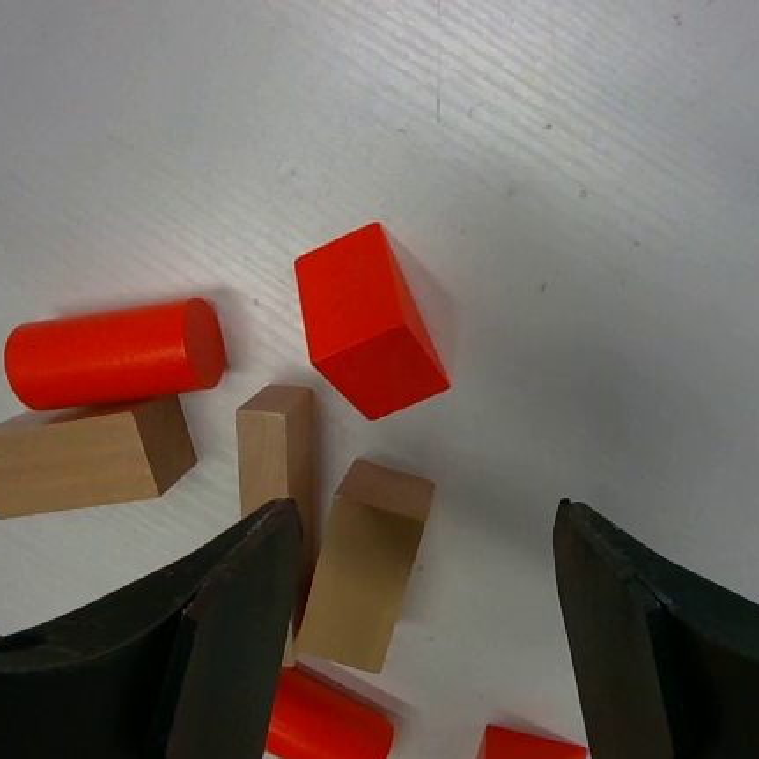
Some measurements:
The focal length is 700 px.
Operator: To help someone find the red-orange block located at 365,330, should I tell them to look right of the red-orange cylinder located at 154,351 in the image?
A: yes
B: no
Robot: A: yes
Operator: For the red-orange cylinder located at 154,351 to come late in a sideways sweep across the picture, which side should the sweep start on, right or left?
A: right
B: left
Robot: A: right
Operator: Which direction, right or left as seen in the image, should the tan rectangular block located at 48,462 be nudged to get it closer to the red-orange block located at 365,330?
A: right
B: left
Robot: A: right
Operator: A scan reads the image's pixels row by row starting from the top. Which does it reach first, the red-orange block located at 365,330 or the tan rectangular block located at 48,462?
A: the tan rectangular block
B: the red-orange block
Robot: B: the red-orange block
